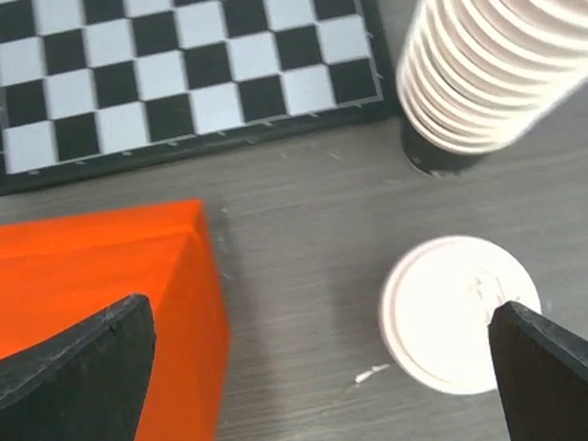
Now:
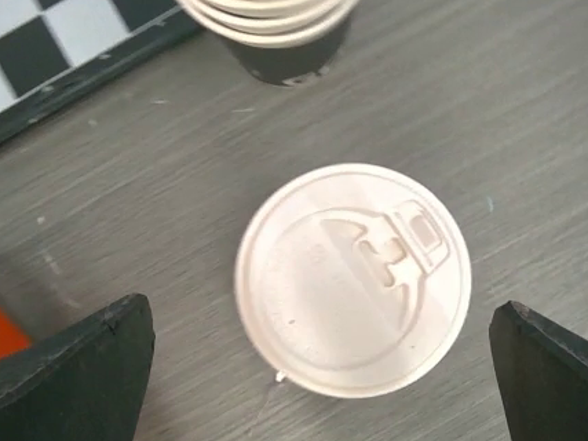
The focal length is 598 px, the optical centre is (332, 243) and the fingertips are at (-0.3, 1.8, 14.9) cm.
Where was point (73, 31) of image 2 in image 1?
[297, 91]
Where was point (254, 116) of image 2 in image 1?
[398, 187]
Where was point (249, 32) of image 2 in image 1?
[439, 138]
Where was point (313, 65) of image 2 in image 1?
[455, 167]
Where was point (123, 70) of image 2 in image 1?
[318, 127]
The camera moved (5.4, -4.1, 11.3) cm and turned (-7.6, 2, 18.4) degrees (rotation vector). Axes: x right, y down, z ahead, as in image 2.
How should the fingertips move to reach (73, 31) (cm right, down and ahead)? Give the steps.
Match in image 1: (297, 91)
Lens distortion: small
Without the rotation = (297, 91) rotated by (7.6, -2, -18.4) degrees = (213, 27)
Disparity in x = 213 - 73 = 140 px
Pixels from centre = 213 - 332 = -119 px
Depth = (focal length * move right - pixels from centre * move ahead) / disparity = (598 * 5.4 - (-119) * 11.3) / 140 = (3229.2 - (-1344.7)) / 140 = 4573.9 / 140 = 32.7 cm
Right of the camera ≈ -14.3 cm
Down from the camera ≈ -11.7 cm
Offset = (right, down, depth) - fingertips = (-14.3, -11.7, 32.7) - (-0.3, 1.8, 14.9) = (-14.0, -13.5, 17.8) cm
Between the fingers? no
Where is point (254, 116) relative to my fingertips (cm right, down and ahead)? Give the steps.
Match in image 1: (398, 187)
Lens distortion: small
Without the rotation = (398, 187) rotated by (7.6, -2, -18.4) degrees = (344, 92)
Disparity in x = 344 - 254 = 90 px
Pixels from centre = 344 - 332 = 12 px
Depth = (focal length * move right - pixels from centre * move ahead) / disparity = (598 * 5.4 - 12 * 11.3) / 90 = (3229.2 - 135.6) / 90 = 3093.6 / 90 = 34.4 cm
Right of the camera = (x - centre x) * depth / focal length = (254 - 332) * 34.4 / 598 = -4.5 cm
Down from the camera = (y - centre y) * depth / focal length = (116 - 243) * 34.4 / 598 = -7.3 cm
Offset = (right, down, depth) - fingertips = (-4.5, -7.3, 34.4) - (-0.3, 1.8, 14.9) = (-4.2, -9.1, 19.5) cm
Between the fingers? no
